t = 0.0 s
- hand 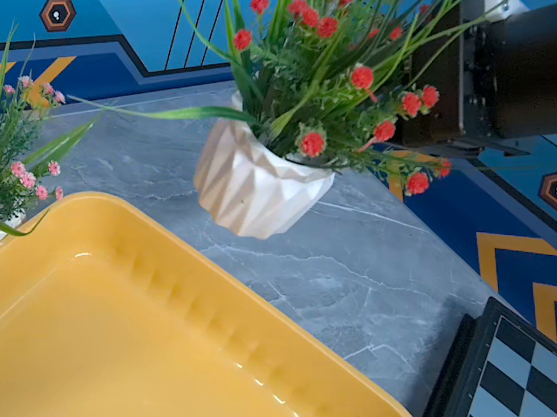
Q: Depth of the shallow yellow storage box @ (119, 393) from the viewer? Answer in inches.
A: Roughly 13.2 in from the viewpoint.
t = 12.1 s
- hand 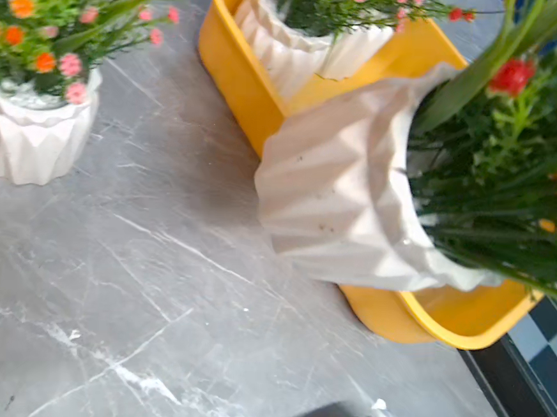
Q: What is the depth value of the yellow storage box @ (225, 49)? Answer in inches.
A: Roughly 15.0 in.
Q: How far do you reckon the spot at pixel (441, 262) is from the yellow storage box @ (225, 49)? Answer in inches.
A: About 9.9 in, straight-line.
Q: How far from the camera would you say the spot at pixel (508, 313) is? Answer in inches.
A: Around 14.9 in.
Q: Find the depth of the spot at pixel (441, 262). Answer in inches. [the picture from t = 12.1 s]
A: The spot at pixel (441, 262) sits about 8.4 in away.
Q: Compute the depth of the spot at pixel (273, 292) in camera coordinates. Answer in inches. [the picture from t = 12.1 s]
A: Around 14.4 in.
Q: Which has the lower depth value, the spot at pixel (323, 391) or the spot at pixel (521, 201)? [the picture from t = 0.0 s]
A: The spot at pixel (323, 391) sits closer.
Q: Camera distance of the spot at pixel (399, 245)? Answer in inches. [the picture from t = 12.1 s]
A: About 8.1 in.
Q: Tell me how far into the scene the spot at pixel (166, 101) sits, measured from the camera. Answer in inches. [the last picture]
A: It's roughly 15.0 in from the lens.
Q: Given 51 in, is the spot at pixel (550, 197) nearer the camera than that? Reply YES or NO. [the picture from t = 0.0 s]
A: YES
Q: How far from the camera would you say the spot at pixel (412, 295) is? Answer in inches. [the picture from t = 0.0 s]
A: That's 22.7 in.
